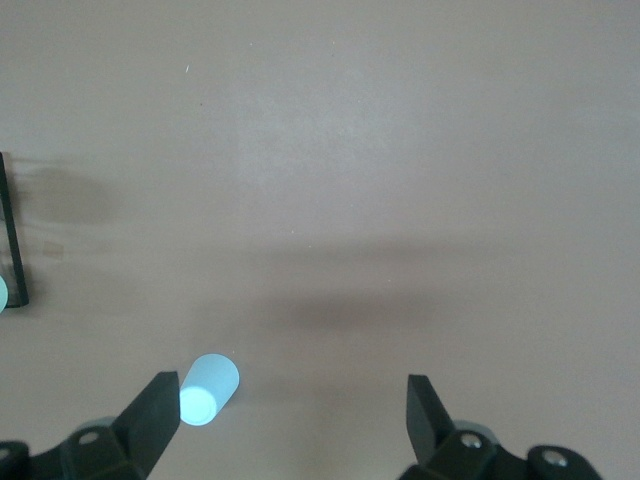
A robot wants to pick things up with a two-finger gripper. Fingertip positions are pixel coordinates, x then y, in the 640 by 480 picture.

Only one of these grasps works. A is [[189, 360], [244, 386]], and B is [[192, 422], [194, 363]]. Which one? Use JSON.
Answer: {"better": "B", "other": "slips"}

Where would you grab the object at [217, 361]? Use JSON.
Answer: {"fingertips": [[179, 376], [231, 405]]}

